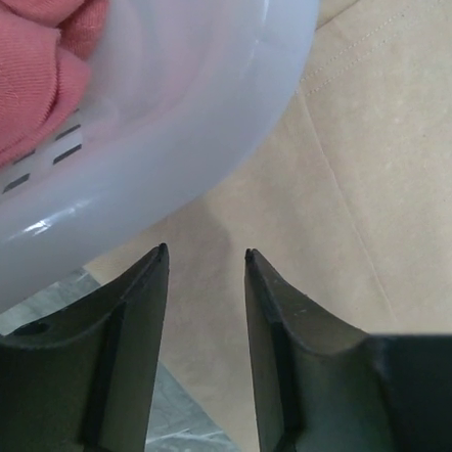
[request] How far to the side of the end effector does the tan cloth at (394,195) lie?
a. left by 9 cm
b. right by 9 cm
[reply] b
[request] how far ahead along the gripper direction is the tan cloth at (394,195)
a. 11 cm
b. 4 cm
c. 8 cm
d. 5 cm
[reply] d
